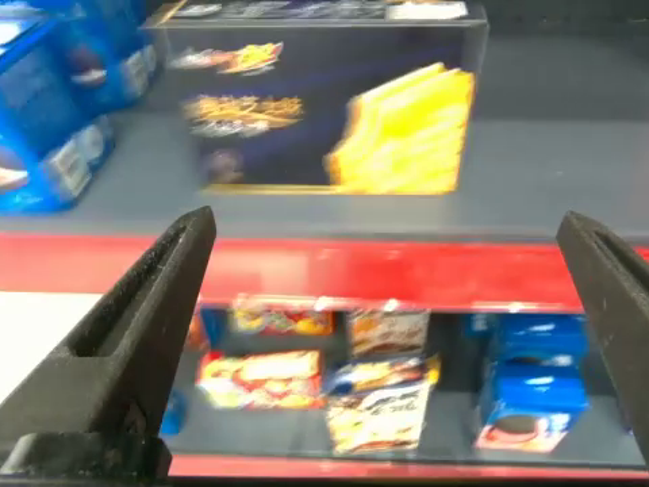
| point column 387, row 222 observed depth (meters) | 0.261 |
| camera range to point column 365, row 110 (meters) | 0.243 |
| lens-to-point column 287, row 359 distance (meters) | 0.572 |
